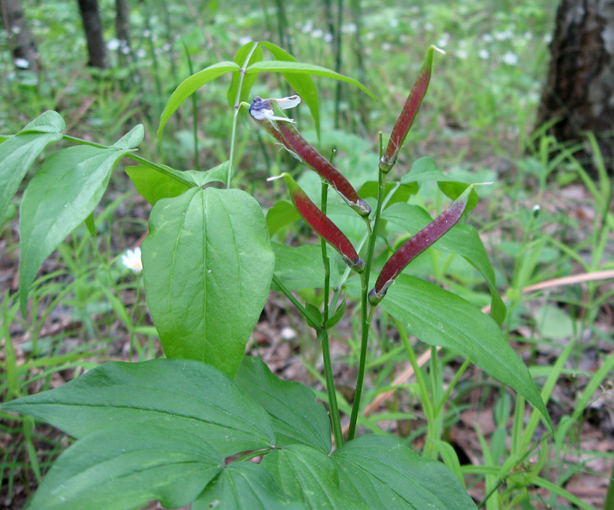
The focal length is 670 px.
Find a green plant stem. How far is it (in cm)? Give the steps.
Pixel: (324, 333)
Opposite edges: (333, 149), (338, 446)
Span in the image = √((338 − 333)² + (446 − 149)²) = 297 px
Actual span ≈ 11.4 cm
Depth = focal length × actual span / span in the image = 670 × 11.4 / 297 = 25.7 cm
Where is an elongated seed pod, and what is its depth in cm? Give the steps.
Pixel: (408, 112)
Opposite edges: (384, 170), (436, 47)
Span in the image = √((436 − 384)² + (170 − 47)²) = 134 px
Actual span ≈ 4.2 cm
Depth = focal length × actual span / span in the image = 670 × 4.2 / 134 = 21.0 cm
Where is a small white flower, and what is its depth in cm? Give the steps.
Pixel: (267, 108)
Opposite edges: (249, 111), (300, 101)
Span in the image = √((300 − 249)² + (111 − 101)²) = 52 px
Actual span ≈ 1.7 cm
Depth = focal length × actual span / span in the image = 670 × 1.7 / 52 = 21.9 cm
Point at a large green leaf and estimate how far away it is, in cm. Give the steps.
Pixel: (459, 331)
Opposite edges: (348, 282), (551, 422)
Span in the image = √((551 − 348)² + (422 − 282)²) = 247 px
Actual span ≈ 8.7 cm
Depth = focal length × actual span / span in the image = 670 × 8.7 / 247 = 23.6 cm
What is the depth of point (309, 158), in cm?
22.1
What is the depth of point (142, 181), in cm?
26.1
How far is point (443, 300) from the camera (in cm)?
25.0
